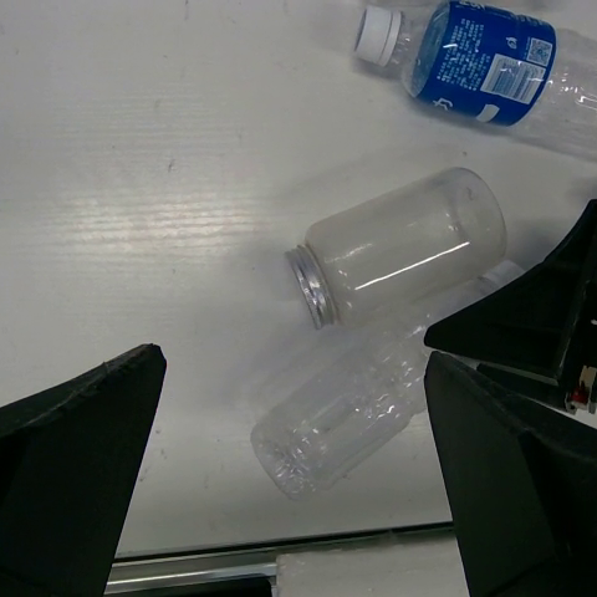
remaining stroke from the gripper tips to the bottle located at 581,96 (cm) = 21.0
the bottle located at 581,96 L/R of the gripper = right
